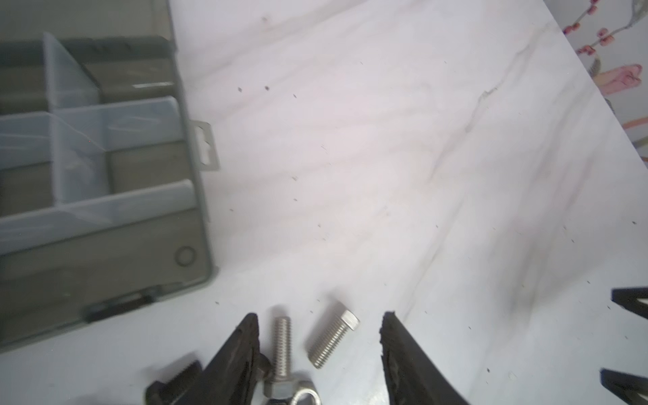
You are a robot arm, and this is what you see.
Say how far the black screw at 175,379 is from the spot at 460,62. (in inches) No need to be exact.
About 19 in.

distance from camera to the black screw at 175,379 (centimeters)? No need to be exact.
About 16 cm.

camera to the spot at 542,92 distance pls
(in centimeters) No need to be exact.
About 38 cm.

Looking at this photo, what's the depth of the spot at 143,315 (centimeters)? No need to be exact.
About 18 cm.

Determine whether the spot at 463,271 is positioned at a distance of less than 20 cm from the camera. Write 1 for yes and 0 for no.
0

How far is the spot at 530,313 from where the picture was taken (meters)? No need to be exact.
About 0.26 m.

